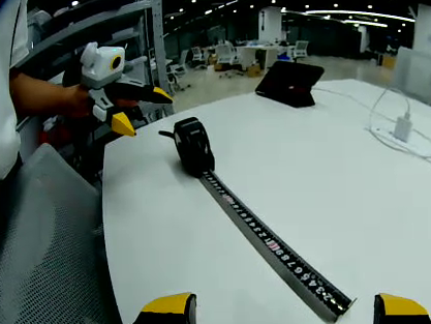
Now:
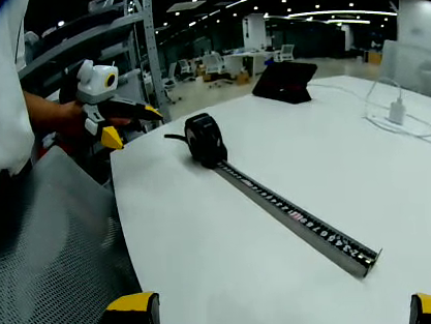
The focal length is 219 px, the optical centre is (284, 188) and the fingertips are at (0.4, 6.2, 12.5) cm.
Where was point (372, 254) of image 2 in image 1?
[346, 300]
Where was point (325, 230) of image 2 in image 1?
[300, 266]
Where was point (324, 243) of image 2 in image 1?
[297, 281]
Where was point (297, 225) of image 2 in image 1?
[272, 256]
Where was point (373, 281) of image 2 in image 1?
out of view
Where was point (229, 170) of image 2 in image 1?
[214, 181]
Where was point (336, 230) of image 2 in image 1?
[312, 268]
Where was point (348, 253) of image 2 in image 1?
[321, 296]
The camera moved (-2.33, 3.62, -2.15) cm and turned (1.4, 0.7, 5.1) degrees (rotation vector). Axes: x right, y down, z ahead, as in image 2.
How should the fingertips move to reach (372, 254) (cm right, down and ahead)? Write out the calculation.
Match in image 1: (346, 300)
Lens distortion: too large to triangulate
Estimated depth ≈ 19.7 cm
Right of the camera ≈ 8.7 cm
Down from the camera ≈ 6.5 cm
Offset = (right, down, depth) − fingertips = (8.7, 6.5, 19.7) − (0.4, 6.2, 12.5) = (8.3, 0.3, 7.2) cm
Between the fingers? no
